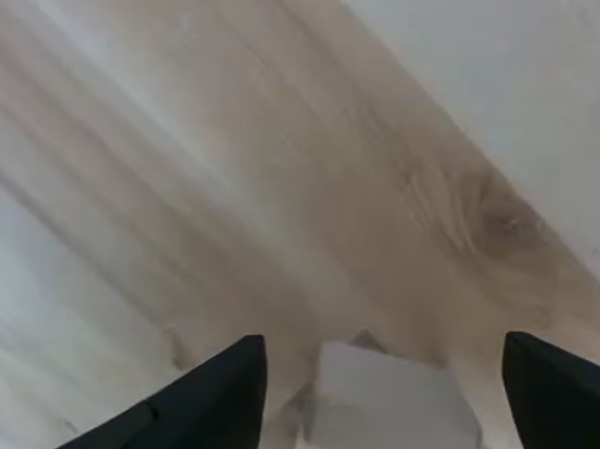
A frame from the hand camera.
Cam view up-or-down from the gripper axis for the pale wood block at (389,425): Down.
